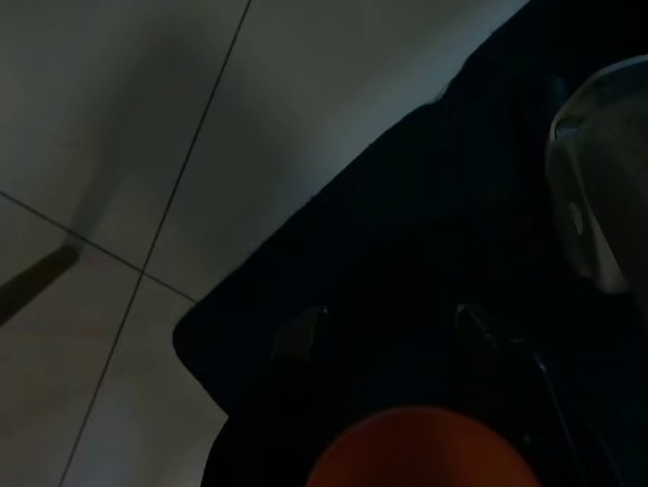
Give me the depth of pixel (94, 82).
I'd estimate 0.597 meters.
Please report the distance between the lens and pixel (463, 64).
0.508 meters, roughly.
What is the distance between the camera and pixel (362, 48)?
Depth: 0.528 meters.
